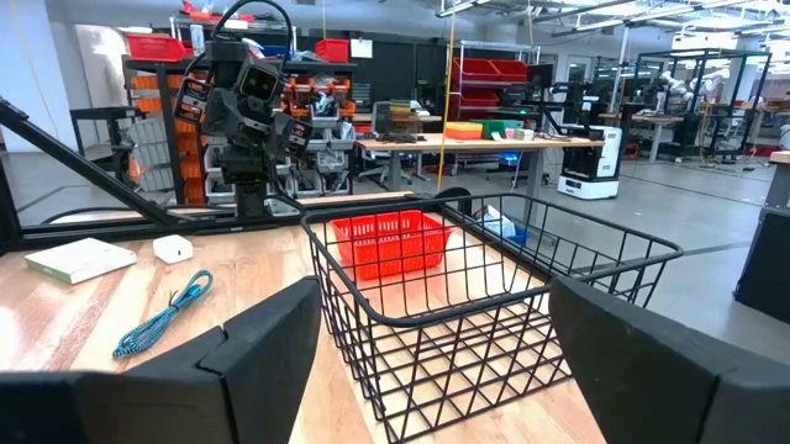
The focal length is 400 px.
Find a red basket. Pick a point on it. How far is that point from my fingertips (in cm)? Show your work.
Where the fingertips would meet: at (435, 293), depth ~ 10.9 cm
Red basket: at (333, 47), depth ~ 229.2 cm
Forward = object depth - fingertip depth = 229.2 - 10.9 = 218.3 cm
Right of the fingertips ~ -37.0 cm
Down from the fingertips ~ -104.0 cm
Straight-line distance = sqrt(forward**2 + right**2 + down**2) = sqrt(218.3**2 + (-37.0)**2 + (-104.0)**2) = 244.6 cm
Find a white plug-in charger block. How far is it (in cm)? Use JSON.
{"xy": [170, 246], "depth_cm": 57.7}
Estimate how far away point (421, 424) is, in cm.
30.7
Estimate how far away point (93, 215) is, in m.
0.731
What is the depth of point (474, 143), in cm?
260.8
